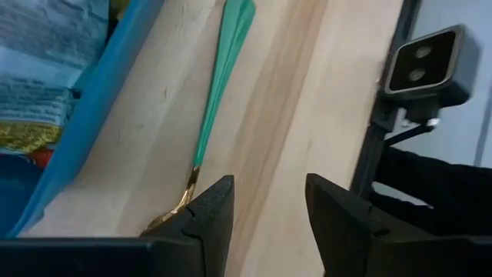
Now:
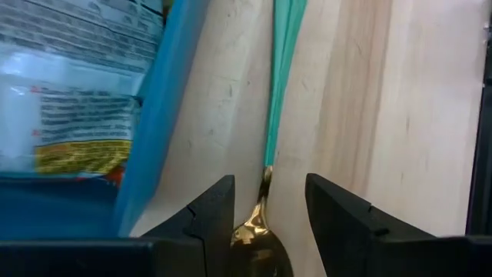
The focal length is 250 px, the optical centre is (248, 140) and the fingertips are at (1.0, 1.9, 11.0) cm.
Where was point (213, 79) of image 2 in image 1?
[151, 80]
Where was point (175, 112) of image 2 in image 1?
[109, 105]
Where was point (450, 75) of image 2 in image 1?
[346, 112]
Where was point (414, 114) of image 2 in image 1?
[314, 136]
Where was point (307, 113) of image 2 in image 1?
[229, 122]
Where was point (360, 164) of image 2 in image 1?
[267, 170]
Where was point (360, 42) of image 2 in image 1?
[284, 72]
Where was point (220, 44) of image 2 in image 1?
[163, 51]
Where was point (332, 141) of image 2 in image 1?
[247, 149]
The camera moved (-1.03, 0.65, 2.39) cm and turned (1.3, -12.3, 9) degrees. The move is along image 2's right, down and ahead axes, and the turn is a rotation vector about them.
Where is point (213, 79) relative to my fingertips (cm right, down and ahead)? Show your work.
Same point in image 1: (151, 80)
Lens distortion: small
Corrected for the turn = (151, 80) rotated by (-1.3, 12.3, -9) degrees = (202, 100)
Parallax in y = 100 - 79 = 21 px
Pixels from centre = 100 - 140 = -40 px
Depth = (focal length * move down - pixels from centre * move ahead) / parallax = (250 * 0.65 - (-40) * 2.39) / 21 = (162.5 - (-95.6)) / 21 = 258.1 / 21 = 12.3 cm
Right of the camera = (x - centre x) * depth / focal length = (213 - 248) * 12.3 / 250 = -1.7 cm
Down from the camera = (y - centre y) * depth / focal length = (79 - 140) * 12.3 / 250 = -3.0 cm
From the fingertips = (right, down, depth) - fingertips = (-1.7, -3.0, 12.3) - (1.0, 1.9, 11.0) = (-2.7, -4.9, 1.3) cm
Between the fingers? no
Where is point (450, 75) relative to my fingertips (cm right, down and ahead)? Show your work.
Same point in image 1: (346, 112)
Lens distortion: small
Corrected for the turn = (346, 112) rotated by (-1.3, 12.3, -9) degrees = (408, 94)
Parallax in x = 408 - 450 = -42 px
Pixels from centre = 408 - 248 = 160 px
Depth = (focal length * move right - pixels from centre * move ahead) / parallax = (250 * (-1.03) - 160 * 2.39) / (-42) = (-257.5 - 382.4) / (-42) = -639.9 / (-42) = 15.2 cm
Right of the camera ≈ 12.5 cm
Down from the camera ≈ -4.0 cm
From the fingertips = (right, down, depth) - fingertips = (12.5, -4.0, 15.2) - (1.0, 1.9, 11.0) = (11.5, -5.9, 4.2) cm
Between the fingers? no
